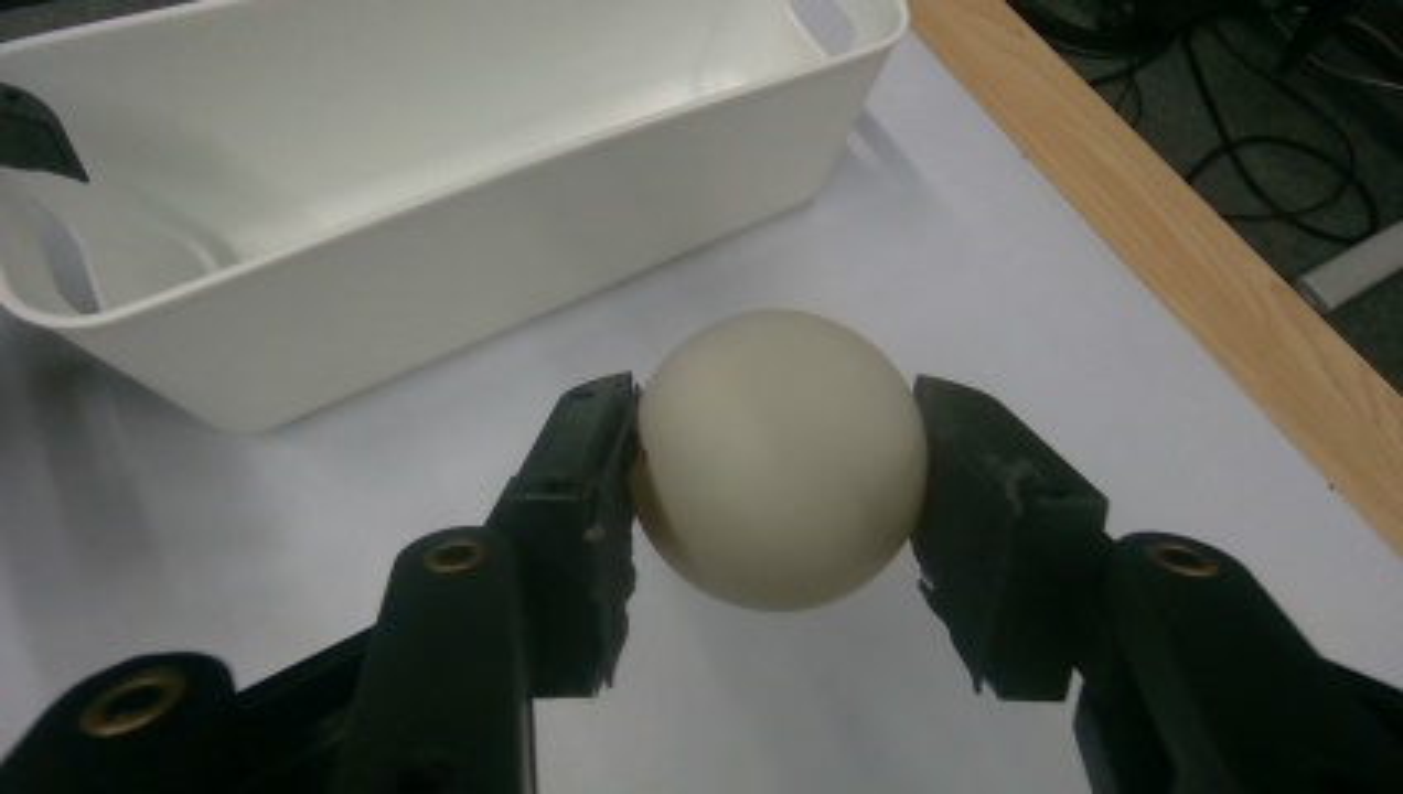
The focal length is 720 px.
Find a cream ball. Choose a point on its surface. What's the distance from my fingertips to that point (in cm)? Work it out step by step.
Where the fingertips would meet: at (757, 438), depth: about 11.2 cm
Cream ball: at (779, 458), depth: about 8.7 cm
Ahead = object depth - fingertip depth = 8.7 - 11.2 = -2.5 cm
Right of the fingertips: about 0.1 cm
Down from the fingertips: about 0.1 cm
Distance = sqrt(ahead^2 + right^2 + down^2) = sqrt((-2.5)^2 + 0.1^2 + 0.1^2) = 2.5 cm
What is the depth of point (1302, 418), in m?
0.339
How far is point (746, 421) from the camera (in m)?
0.089
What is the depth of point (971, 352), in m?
0.309
